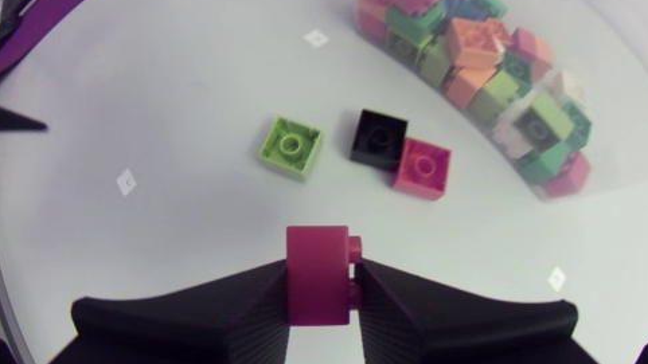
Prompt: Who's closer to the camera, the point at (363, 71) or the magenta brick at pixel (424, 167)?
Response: The magenta brick at pixel (424, 167)

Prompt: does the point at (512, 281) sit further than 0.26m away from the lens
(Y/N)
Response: N

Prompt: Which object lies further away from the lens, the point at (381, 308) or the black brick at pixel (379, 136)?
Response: The black brick at pixel (379, 136)

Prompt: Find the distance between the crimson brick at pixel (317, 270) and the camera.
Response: 0.090m

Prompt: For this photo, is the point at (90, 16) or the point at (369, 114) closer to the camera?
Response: The point at (369, 114)

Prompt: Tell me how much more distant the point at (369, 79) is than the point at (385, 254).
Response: 0.041m

